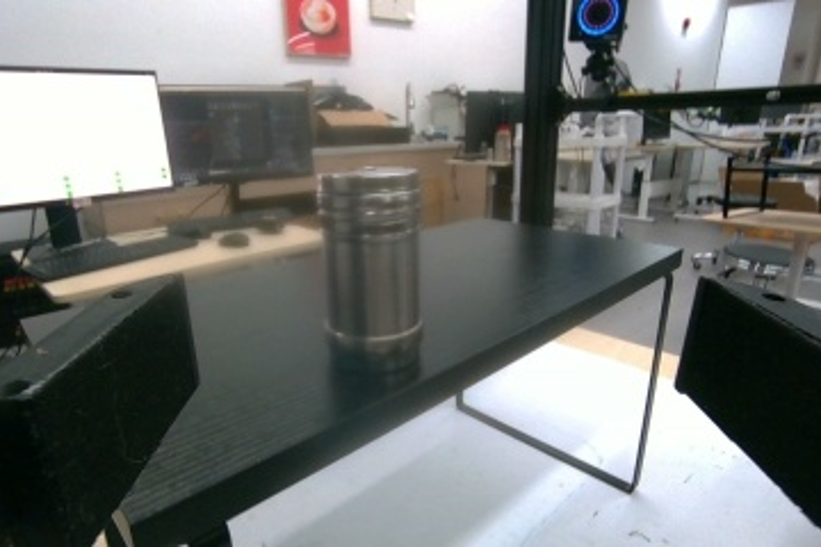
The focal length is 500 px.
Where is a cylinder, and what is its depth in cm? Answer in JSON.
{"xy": [370, 201], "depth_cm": 18.3}
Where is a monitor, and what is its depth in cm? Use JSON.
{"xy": [28, 137], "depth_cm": 128.3}
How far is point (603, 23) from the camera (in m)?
1.176
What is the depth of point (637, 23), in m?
4.713
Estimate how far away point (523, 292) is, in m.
0.296
